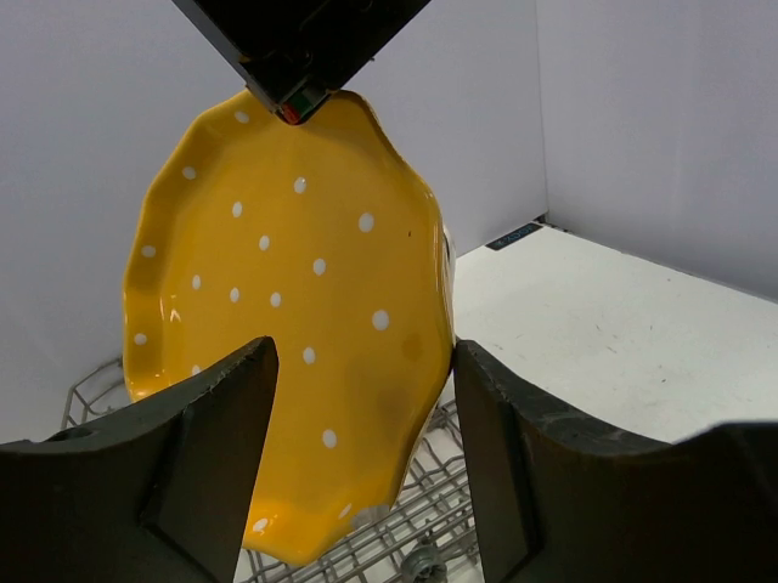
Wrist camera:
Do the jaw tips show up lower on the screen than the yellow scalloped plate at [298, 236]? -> yes
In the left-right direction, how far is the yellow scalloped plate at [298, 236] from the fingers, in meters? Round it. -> left by 0.03 m
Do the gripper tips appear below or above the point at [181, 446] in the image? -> above
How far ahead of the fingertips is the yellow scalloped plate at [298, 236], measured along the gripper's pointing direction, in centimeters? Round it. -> about 6 cm
